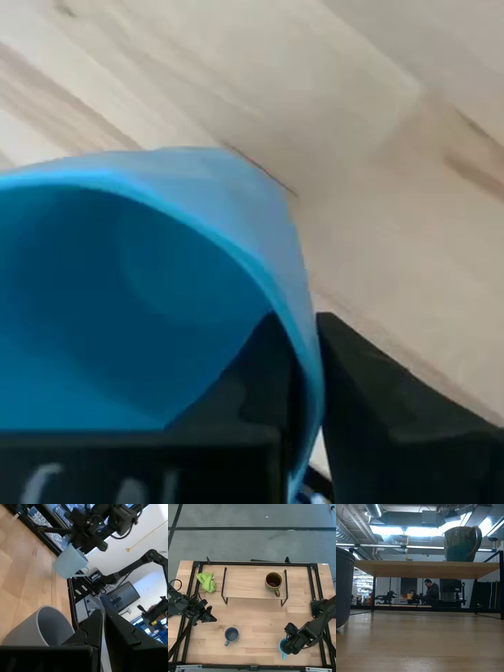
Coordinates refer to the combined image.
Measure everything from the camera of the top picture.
### Check whether the end effector's approach axis comes within 0.032 meters of the sky-blue mug at 97,294. (Y/N)
N

### fingertips to the sky-blue mug at 97,294, forward component along the gripper's pointing direction only? (in metres)
0.038 meters

